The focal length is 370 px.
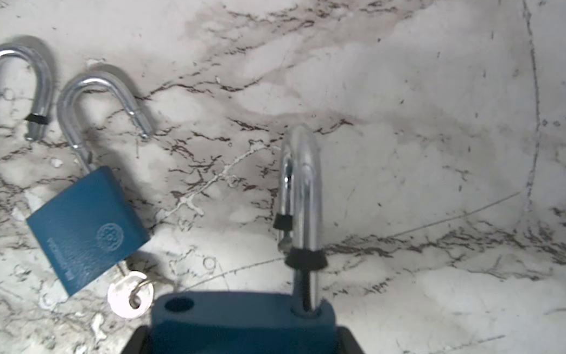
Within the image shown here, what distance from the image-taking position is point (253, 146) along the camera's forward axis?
0.152 m

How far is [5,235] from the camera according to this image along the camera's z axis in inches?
5.90

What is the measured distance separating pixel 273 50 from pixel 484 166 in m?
0.098

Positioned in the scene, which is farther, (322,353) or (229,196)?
(229,196)

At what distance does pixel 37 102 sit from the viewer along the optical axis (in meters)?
0.141

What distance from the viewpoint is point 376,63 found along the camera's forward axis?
15.2 cm

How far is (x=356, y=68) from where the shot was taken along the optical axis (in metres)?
0.152

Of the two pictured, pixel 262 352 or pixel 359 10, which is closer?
pixel 262 352

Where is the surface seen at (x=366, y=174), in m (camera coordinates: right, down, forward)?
(0.033, -0.002, 0.155)

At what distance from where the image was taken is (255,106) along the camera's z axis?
5.95 inches

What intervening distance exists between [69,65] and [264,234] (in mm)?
108

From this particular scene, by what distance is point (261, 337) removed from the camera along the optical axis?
83 mm

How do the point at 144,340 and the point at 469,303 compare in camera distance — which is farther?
the point at 469,303

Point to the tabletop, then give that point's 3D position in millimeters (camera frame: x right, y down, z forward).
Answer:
[476, 54], at (78, -48, 154)

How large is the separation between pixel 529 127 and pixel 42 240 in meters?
0.200

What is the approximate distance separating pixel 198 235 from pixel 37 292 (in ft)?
0.241

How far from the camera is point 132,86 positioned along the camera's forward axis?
14.8 centimetres

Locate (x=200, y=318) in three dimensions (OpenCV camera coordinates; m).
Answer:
(-0.019, 0.030, 0.085)
